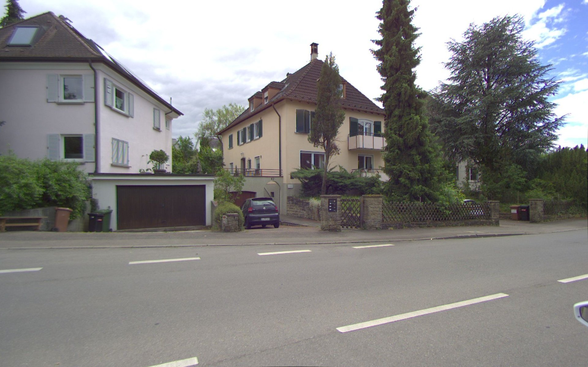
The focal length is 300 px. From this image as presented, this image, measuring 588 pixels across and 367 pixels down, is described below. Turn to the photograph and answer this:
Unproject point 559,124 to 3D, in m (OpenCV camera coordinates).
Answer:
(20.34, -4.57, 23.25)

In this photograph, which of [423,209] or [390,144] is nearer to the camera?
[423,209]

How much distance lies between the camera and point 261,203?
14504 mm

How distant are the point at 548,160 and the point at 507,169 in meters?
4.05

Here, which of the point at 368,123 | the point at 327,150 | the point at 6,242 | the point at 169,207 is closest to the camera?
the point at 6,242

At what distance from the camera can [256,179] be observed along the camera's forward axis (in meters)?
20.3

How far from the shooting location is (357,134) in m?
22.5

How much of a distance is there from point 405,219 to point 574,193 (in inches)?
570

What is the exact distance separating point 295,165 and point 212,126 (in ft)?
126

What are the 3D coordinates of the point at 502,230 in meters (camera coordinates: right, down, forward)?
(8.43, 1.77, 12.32)

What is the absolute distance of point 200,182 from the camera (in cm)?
1591

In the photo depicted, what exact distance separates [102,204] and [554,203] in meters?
25.1

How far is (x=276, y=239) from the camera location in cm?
963

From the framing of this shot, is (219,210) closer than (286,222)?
Yes

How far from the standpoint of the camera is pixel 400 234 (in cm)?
1100

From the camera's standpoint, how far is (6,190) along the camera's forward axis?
32.9ft

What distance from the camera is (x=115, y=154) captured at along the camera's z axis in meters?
16.3

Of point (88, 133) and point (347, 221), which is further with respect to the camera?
point (88, 133)

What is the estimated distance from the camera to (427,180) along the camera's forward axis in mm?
14503

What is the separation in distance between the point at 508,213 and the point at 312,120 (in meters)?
13.8

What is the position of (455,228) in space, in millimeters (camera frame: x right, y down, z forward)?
(6533, 1685, 12345)

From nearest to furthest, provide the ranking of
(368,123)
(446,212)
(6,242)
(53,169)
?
(6,242)
(53,169)
(446,212)
(368,123)

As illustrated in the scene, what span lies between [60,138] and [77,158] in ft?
4.14
